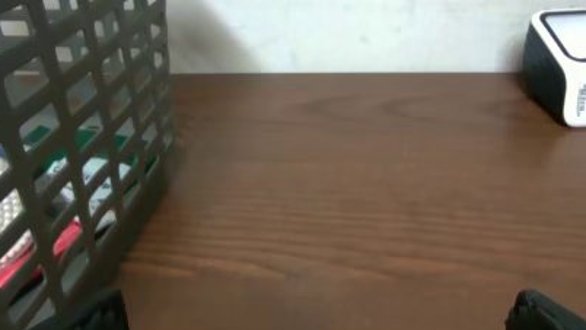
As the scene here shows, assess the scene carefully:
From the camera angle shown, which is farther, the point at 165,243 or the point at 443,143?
the point at 443,143

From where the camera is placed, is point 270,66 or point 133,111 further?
point 270,66

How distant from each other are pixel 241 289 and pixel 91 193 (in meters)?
0.11

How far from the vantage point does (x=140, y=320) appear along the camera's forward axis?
304mm

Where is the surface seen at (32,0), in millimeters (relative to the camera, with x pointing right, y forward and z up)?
(-109, 198, 69)

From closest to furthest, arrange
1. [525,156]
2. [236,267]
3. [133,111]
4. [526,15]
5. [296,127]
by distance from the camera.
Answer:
[133,111]
[236,267]
[525,156]
[296,127]
[526,15]

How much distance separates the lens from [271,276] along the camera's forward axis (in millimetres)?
329

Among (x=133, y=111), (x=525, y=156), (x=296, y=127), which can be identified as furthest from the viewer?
(x=296, y=127)

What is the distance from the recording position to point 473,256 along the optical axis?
0.33 m

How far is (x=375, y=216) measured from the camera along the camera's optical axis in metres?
0.37

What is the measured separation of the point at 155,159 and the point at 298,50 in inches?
11.63

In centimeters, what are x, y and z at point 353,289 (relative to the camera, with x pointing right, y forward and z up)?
(4.0, 31.5, -8.2)

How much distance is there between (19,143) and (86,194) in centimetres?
7.1

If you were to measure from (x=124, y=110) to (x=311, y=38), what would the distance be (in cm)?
34.4

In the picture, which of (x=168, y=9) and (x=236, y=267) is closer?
(x=236, y=267)

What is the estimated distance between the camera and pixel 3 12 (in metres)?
0.18

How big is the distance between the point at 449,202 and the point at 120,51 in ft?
0.89

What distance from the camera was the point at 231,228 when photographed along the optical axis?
372 mm

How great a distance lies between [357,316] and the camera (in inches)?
11.70

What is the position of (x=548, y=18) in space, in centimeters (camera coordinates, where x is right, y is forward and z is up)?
(27.8, 49.4, 15.9)

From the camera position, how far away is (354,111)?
521mm

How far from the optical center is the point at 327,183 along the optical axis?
0.41 metres

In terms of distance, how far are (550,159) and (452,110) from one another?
0.12 metres
